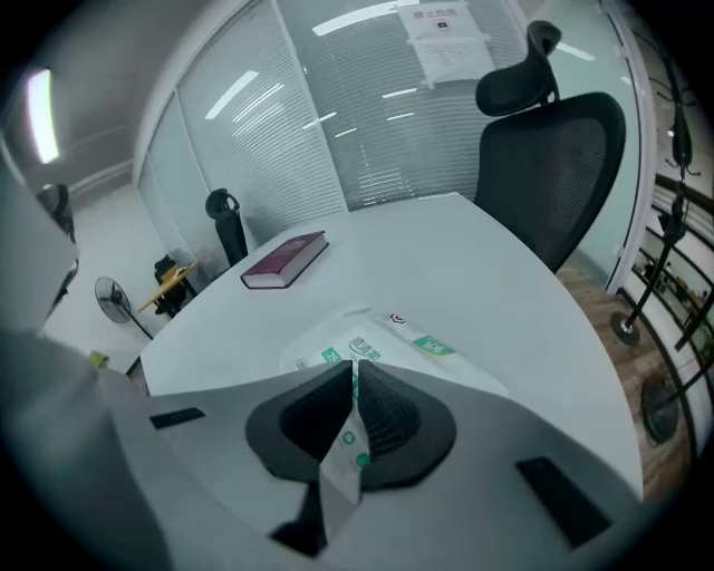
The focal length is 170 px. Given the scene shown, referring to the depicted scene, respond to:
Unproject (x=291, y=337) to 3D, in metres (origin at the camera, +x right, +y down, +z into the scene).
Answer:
(-0.092, 0.078, 0.219)

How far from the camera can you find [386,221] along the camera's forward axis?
0.527m

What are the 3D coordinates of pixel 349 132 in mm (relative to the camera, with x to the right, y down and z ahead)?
(-40, -689, 633)

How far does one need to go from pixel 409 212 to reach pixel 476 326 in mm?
482

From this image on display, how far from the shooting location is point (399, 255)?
320mm

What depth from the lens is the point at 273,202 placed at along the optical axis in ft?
3.117

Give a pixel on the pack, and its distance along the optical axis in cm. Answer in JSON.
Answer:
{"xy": [386, 335], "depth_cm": 15.2}

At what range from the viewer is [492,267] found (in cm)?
21.6

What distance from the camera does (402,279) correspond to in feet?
0.847

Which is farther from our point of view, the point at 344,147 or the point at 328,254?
the point at 344,147

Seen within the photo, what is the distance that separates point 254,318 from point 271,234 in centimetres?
100.0

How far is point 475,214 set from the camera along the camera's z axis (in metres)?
0.397

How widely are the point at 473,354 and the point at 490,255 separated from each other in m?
0.190

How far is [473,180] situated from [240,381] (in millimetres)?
991

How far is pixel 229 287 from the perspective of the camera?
468 mm

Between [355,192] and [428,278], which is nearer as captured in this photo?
[428,278]

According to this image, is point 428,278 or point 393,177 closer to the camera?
point 428,278

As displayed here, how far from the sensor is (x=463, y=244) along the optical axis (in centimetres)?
29.0
